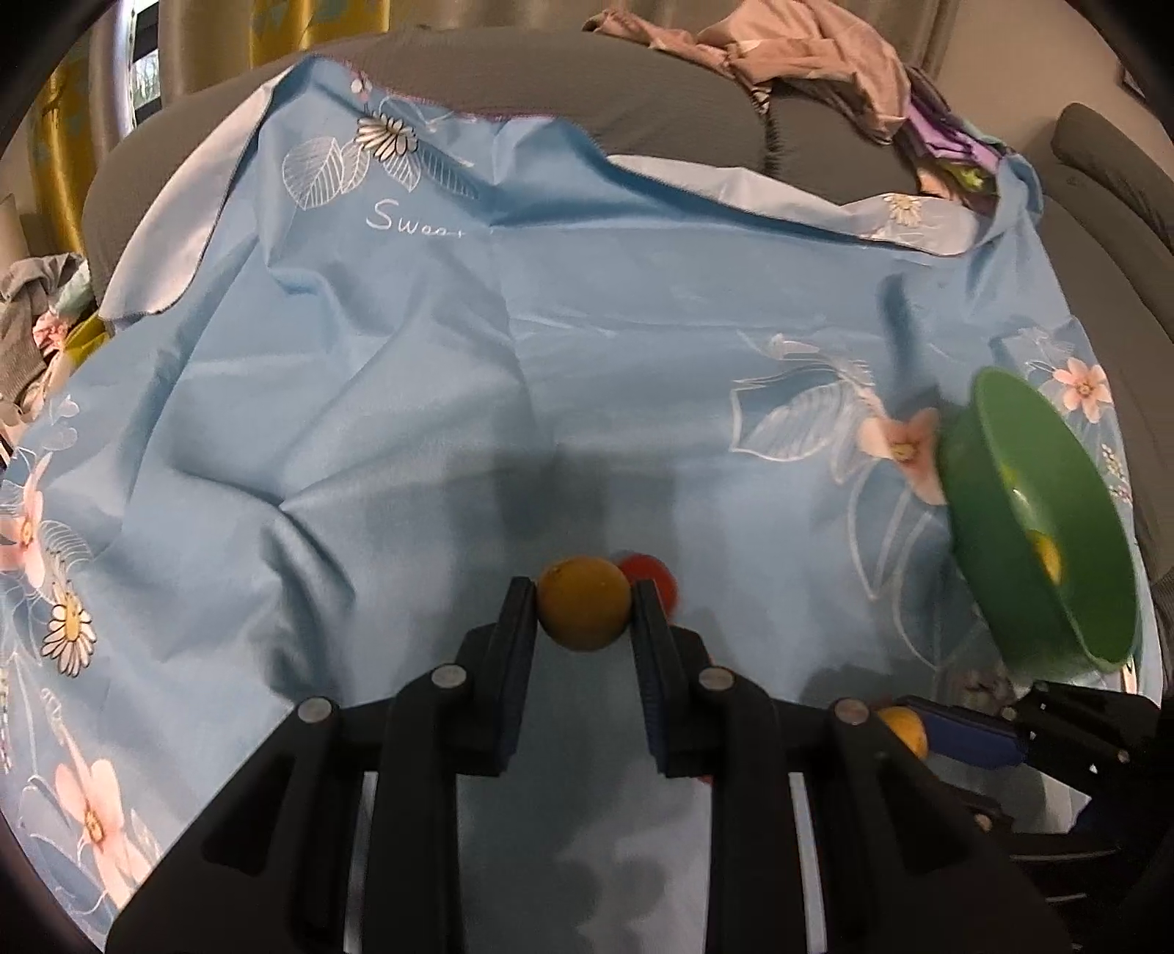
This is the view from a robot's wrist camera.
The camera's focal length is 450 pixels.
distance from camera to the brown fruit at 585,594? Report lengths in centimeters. Estimated at 10.8 centimeters.
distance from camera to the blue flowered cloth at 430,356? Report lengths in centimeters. Estimated at 19.5 centimeters.
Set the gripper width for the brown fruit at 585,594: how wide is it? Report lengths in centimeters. Maybe 2.3 centimeters.
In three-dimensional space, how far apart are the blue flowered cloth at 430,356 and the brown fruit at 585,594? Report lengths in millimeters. Just about 142 millimeters.
